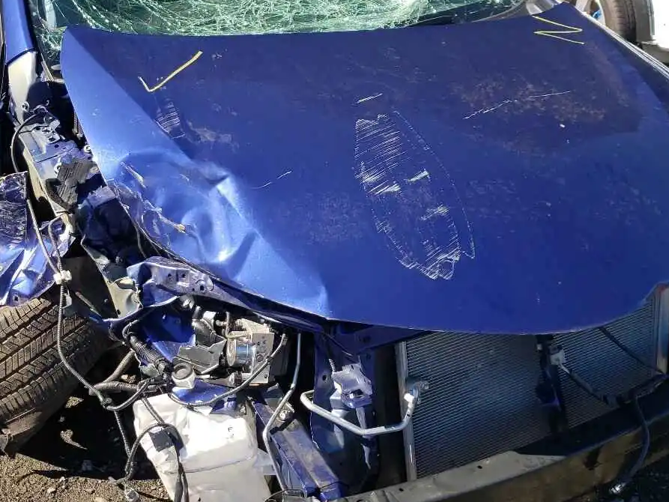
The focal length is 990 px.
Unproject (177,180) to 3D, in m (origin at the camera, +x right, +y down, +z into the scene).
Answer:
(-0.38, -0.17, 2.38)

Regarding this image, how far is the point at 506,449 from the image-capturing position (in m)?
2.50

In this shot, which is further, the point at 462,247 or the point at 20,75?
the point at 20,75

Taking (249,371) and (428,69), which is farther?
(428,69)

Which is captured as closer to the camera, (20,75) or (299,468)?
(299,468)

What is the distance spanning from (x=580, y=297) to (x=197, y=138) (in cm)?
100

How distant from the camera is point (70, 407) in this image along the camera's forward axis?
3322 millimetres

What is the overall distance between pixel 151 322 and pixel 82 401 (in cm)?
97

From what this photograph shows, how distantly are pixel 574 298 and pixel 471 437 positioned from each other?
44 centimetres

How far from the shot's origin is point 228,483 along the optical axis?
248 cm

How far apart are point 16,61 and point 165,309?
0.99 m

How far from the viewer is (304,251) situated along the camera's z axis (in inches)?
88.7

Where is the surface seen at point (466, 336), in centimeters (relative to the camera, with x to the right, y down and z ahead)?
(31, 20, 240)

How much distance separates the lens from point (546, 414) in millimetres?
2522

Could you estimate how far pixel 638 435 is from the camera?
2.42 m

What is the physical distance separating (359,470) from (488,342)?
44cm

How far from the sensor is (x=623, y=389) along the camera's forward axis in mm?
2642

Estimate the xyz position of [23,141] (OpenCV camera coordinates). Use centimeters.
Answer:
(-88, -31, 276)

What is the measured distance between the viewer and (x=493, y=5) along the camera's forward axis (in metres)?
3.37

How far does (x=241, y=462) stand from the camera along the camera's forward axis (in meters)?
2.44

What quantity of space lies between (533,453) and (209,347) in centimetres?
79
